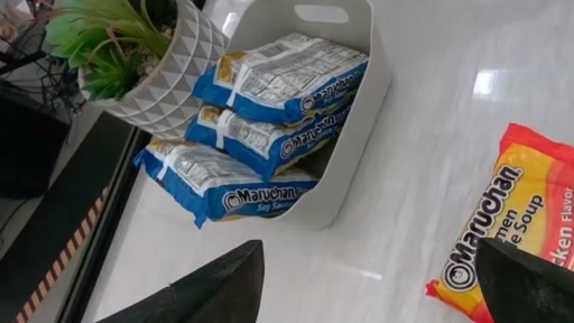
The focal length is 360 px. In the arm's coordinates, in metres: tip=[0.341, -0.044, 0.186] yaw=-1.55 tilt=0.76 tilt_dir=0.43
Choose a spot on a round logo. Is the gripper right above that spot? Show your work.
Round logo: pixel (457, 275)
Where the gripper would land: (438, 292)
Gap right in the picture ≈ 0.014 m
Gap up in the picture ≈ 0.011 m
Picture right, in the arm's axes = (cos(yaw), sin(yaw)) = (cos(-1.55), sin(-1.55)) = (0.021, -1.000)
Picture up, in the arm's axes = (-sin(yaw), cos(yaw)) = (1.000, 0.021)
Move = gap right × picture right + gap up × picture up = 0.014 × (0.021, -1.000) + 0.011 × (1.000, 0.021) = (0.011, -0.014) m
Target = tip + move = (0.341, -0.044) + (0.011, -0.014) = (0.352, -0.058) m
Length of the move = √(0.011² + (-0.014)²) = 0.018 m
Lined up (within 0.02 m)? 0.018 < 0.02, so yes
